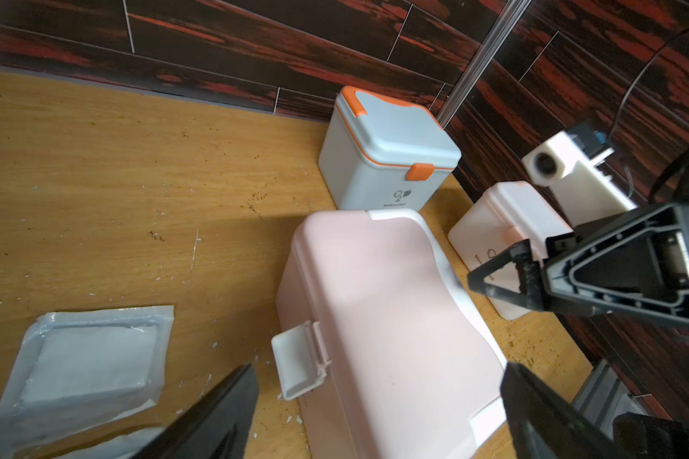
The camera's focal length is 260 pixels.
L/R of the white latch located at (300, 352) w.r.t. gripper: Left.
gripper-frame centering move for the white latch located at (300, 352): Left: 0.060 metres / down: 0.087 metres.
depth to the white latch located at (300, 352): 0.208 metres.
